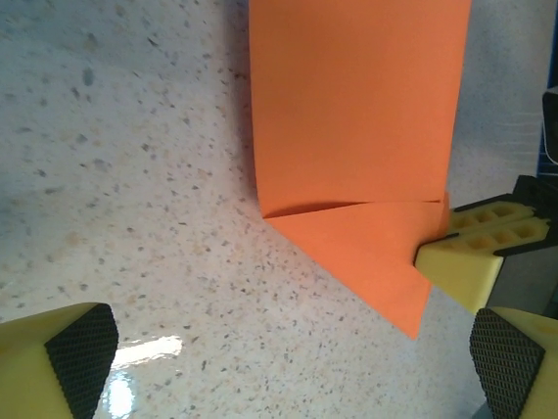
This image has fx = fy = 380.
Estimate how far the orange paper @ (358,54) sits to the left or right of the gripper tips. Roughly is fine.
From here, 1 in right.
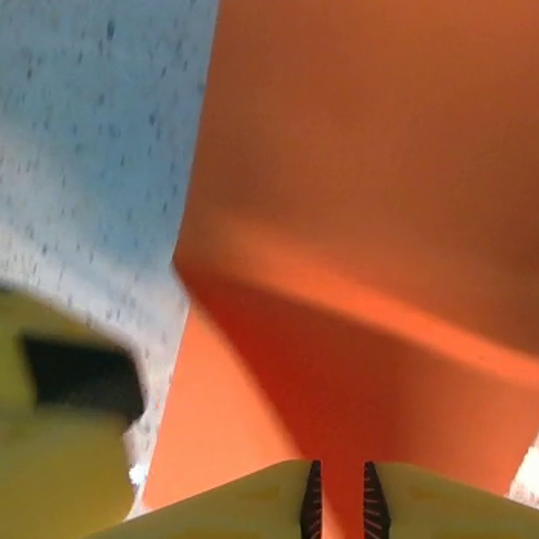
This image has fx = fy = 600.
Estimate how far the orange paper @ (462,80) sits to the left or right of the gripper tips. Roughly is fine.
From here, 1 in right.
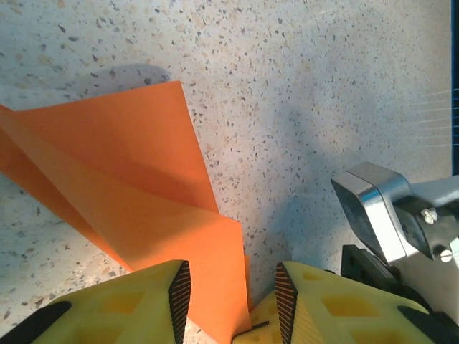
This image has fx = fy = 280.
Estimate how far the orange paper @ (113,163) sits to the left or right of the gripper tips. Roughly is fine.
From here, 2 in left.
